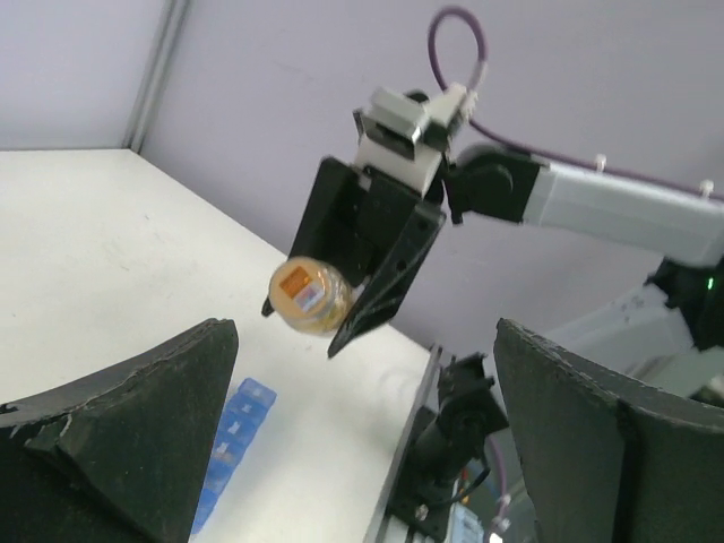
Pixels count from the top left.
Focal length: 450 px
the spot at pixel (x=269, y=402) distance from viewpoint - 47 cm
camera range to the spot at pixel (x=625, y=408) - 8 cm
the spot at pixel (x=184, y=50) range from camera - 81 cm
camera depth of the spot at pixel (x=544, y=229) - 73 cm
